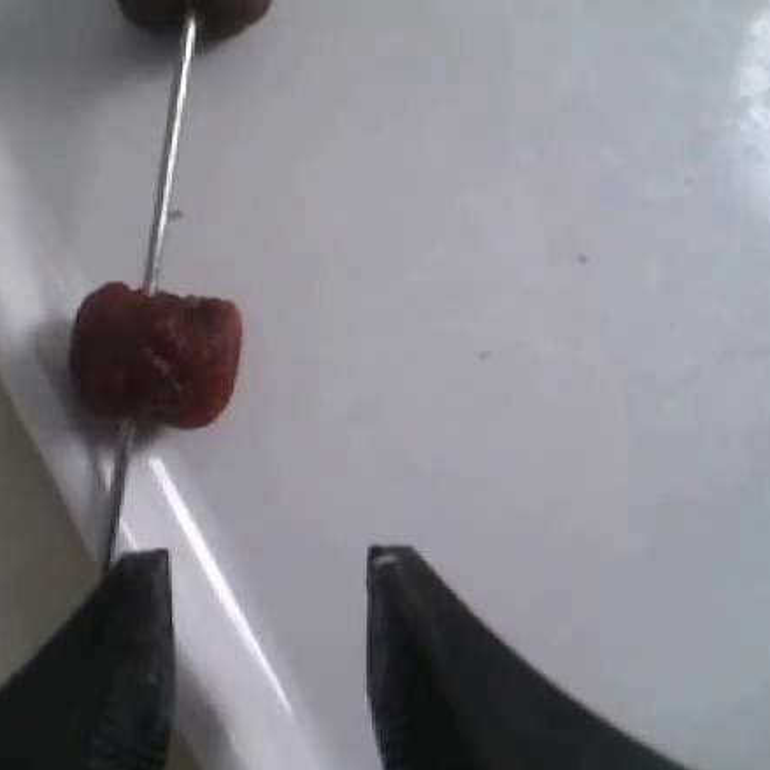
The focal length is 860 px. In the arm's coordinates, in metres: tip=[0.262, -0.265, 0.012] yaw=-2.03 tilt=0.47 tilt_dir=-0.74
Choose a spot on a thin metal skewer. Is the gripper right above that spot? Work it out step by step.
Thin metal skewer: pixel (176, 118)
Going straight down, the gripper lands at: (246, 582)
Gap right in the picture ≈ -0.013 m
Gap up in the picture ≈ 0.083 m
Picture right, in the arm's axes = (cos(yaw), sin(yaw)) = (cos(-2.03), sin(-2.03)) = (-0.443, -0.896)
Picture up, in the arm's axes = (-sin(yaw), cos(yaw)) = (0.896, -0.443)
Move = gap right × picture right + gap up × picture up = -0.013 × (-0.443, -0.896) + 0.083 × (0.896, -0.443) = (0.080, -0.025) m
Target = tip + move = (0.262, -0.265) + (0.080, -0.025) = (0.342, -0.290) m
Distance to move = √(0.080² + (-0.025)²) = 0.084 m
Lined up (within 0.02 m)? 0.084 ≥ 0.02, so no
